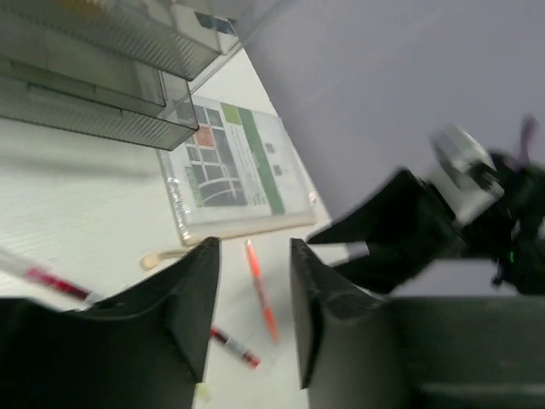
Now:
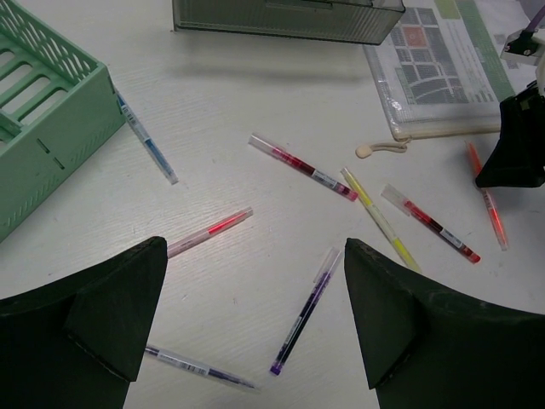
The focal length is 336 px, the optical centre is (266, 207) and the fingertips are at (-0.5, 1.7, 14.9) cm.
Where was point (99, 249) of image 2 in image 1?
out of view
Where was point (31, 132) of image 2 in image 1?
out of view
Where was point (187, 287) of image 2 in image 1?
out of view
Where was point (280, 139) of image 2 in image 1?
[41, 254]
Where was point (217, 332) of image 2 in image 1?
out of view
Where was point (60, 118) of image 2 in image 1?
out of view
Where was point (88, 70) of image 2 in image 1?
out of view
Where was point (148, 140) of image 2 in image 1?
out of view
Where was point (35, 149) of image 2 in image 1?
out of view
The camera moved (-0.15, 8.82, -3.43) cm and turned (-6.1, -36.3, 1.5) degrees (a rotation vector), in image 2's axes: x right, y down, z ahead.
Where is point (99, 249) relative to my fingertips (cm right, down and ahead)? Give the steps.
Match in image 1: out of view, so can't triangulate
Estimated depth ≈ 31.9 cm
Right of the camera = (x − centre x) × depth ÷ focal length = (99 − 266) × 31.9 ÷ 336 = -15.9 cm
Down from the camera = (y − centre y) × depth ÷ focal length = (249 − 207) × 31.9 ÷ 336 = 4.0 cm
Offset = (right, down, depth) − fingertips = (-15.9, 4.0, 31.9) − (-0.5, 1.7, 14.9) = (-15.4, 2.3, 17.0) cm
If I closed now, would that point be between the fingertips? no
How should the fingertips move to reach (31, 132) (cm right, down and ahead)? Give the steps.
Match in image 1: out of view, so can't triangulate
Estimated depth ≈ 25.3 cm
Right of the camera ≈ -17.9 cm
Down from the camera ≈ -5.8 cm
Offset = (right, down, depth) − fingertips = (-17.9, -5.8, 25.3) − (-0.5, 1.7, 14.9) = (-17.4, -7.5, 10.4) cm
If I closed now, would that point be between the fingertips? no
